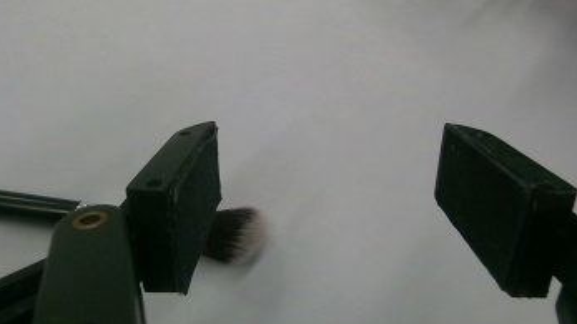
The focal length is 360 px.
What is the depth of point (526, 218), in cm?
7.1
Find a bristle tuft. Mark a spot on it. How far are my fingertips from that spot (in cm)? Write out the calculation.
Where the fingertips would meet: at (325, 151), depth: about 11.2 cm
Bristle tuft: at (236, 235), depth: about 15.6 cm
Forward = object depth - fingertip depth = 15.6 - 11.2 = 4.4 cm
Right of the fingertips: about -3.4 cm
Down from the fingertips: about 3.7 cm
Straight-line distance = sqrt(forward^2 + right^2 + down^2) = sqrt(4.4^2 + (-3.4)^2 + 3.7^2) = 6.7 cm
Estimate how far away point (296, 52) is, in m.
0.251
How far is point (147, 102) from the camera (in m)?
0.203
